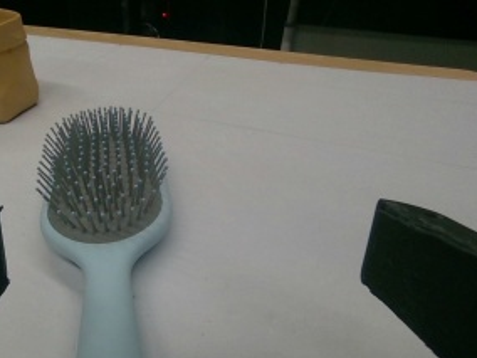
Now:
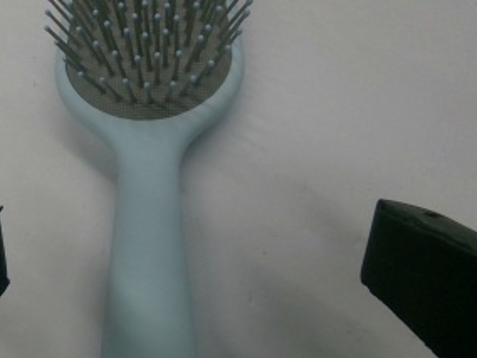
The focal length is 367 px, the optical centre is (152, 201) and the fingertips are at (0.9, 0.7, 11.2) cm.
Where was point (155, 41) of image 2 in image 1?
[107, 190]
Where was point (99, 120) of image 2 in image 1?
[71, 246]
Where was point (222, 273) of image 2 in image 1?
[171, 353]
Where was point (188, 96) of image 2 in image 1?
[133, 226]
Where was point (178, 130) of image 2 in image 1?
[128, 247]
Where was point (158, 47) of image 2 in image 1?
[110, 193]
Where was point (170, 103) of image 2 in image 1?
[121, 231]
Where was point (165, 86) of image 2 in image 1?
[116, 219]
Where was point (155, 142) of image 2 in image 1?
[111, 256]
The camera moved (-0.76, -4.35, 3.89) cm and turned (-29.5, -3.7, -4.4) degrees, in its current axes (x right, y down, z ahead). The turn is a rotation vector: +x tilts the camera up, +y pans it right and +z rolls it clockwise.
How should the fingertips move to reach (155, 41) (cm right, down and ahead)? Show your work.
Same point in image 1: (107, 190)
Lens distortion: small
Without the rotation = (107, 190) rotated by (29.5, 3.7, 4.4) degrees = (135, -24)
Disparity in y = -24 - 41 = -65 px
Pixels from centre = -24 - 201 = -225 px
Depth = (focal length * move down - pixels from centre * move ahead) / disparity = (367 * (-4.35) - (-225) * 3.89) / (-65) = (-1596.45 - (-875.25)) / (-65) = -721.2 / (-65) = 11.1 cm
Right of the camera = (x - centre x) * depth / focal length = (155 - 152) * 11.1 / 367 = 0.1 cm
Down from the camera = (y - centre y) * depth / focal length = (41 - 201) * 11.1 / 367 = -4.8 cm
Offset = (right, down, depth) - fingertips = (0.1, -4.8, 11.1) - (0.9, 0.7, 11.2) = (-0.8, -5.5, -0.1) cm
Between the fingers? no
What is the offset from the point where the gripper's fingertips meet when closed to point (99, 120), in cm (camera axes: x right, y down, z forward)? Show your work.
Same point in image 1: (71, 246)
Lens distortion: small
Without the rotation = (71, 246) rotated by (29.5, 3.7, 4.4) degrees = (95, 44)
Disparity in y = 44 - 120 = -76 px
Pixels from centre = 44 - 201 = -157 px
Depth = (focal length * move down - pixels from centre * move ahead) / disparity = (367 * (-4.35) - (-157) * 3.89) / (-76) = (-1596.45 - (-610.73)) / (-76) = -985.72 / (-76) = 13.0 cm
Right of the camera = (x - centre x) * depth / focal length = (99 - 152) * 13.0 / 367 = -1.9 cm
Down from the camera = (y - centre y) * depth / focal length = (120 - 201) * 13.0 / 367 = -2.9 cm
Offset = (right, down, depth) - fingertips = (-1.9, -2.9, 13.0) - (0.9, 0.7, 11.2) = (-2.8, -3.6, 1.8) cm
Between the fingers? no
